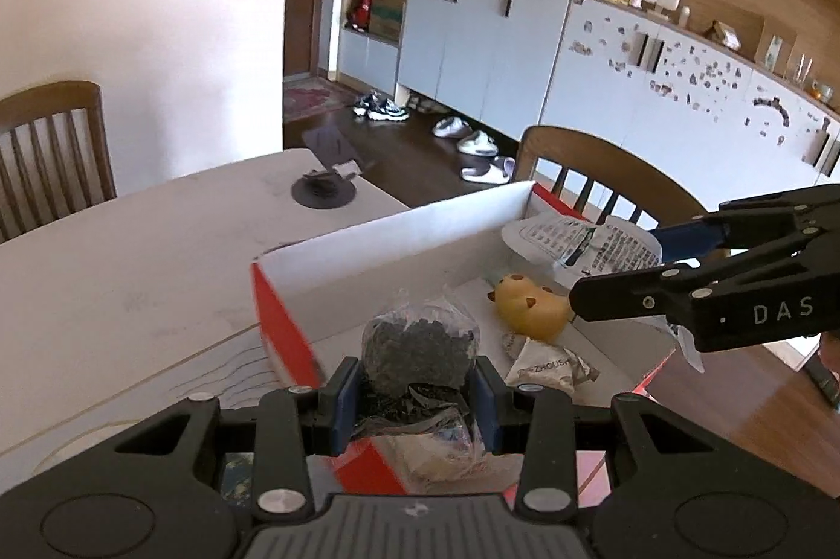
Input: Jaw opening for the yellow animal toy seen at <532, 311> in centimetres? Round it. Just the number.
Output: 5
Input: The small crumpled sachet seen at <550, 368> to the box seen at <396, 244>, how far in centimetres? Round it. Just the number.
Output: 16
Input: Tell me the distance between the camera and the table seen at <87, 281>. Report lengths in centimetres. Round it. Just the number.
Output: 38
